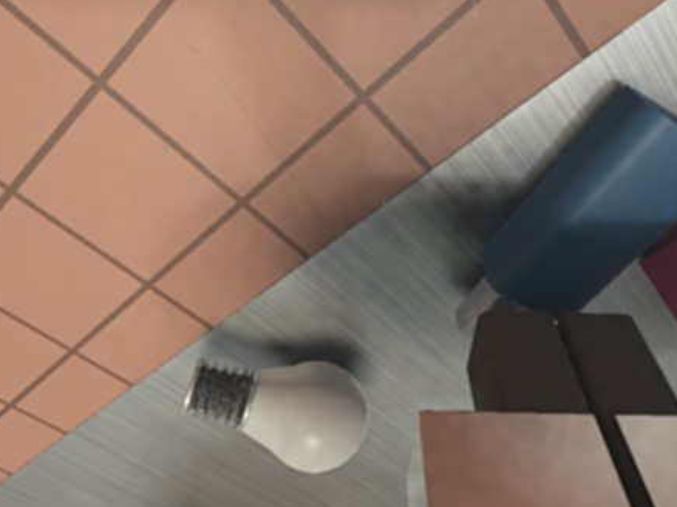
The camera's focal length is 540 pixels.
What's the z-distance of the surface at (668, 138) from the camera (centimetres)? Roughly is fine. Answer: 7 cm
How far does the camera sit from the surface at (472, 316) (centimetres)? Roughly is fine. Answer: 9 cm
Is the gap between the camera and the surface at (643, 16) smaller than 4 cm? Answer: no
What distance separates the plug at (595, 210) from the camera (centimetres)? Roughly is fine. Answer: 8 cm
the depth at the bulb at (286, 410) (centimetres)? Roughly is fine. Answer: 10 cm
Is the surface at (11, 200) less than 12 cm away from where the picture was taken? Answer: yes
